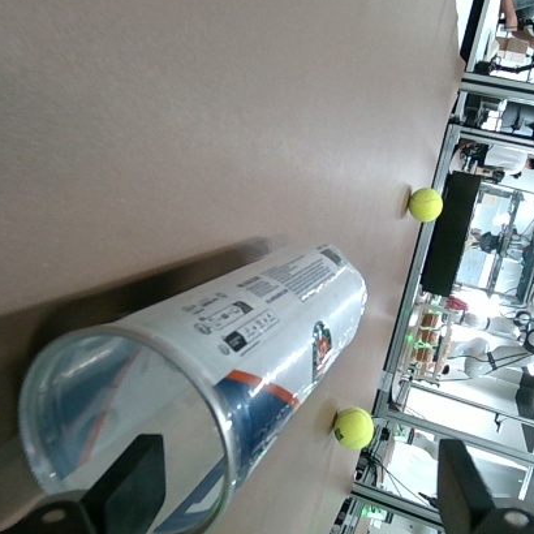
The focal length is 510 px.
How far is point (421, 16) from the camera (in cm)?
63.7
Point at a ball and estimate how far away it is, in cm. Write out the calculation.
Position in the image: (353, 429)
Endpoints: (354, 408), (354, 448)
Size in the image = 448 − 408 = 40 px
True size ≈ 6.5 cm
Depth = focal length × true size / size in the image = 510 × 6.5 / 40 = 82.9 cm
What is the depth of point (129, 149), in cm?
18.0
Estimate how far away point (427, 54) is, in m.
0.759
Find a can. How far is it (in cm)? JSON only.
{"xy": [209, 370], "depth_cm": 15.4}
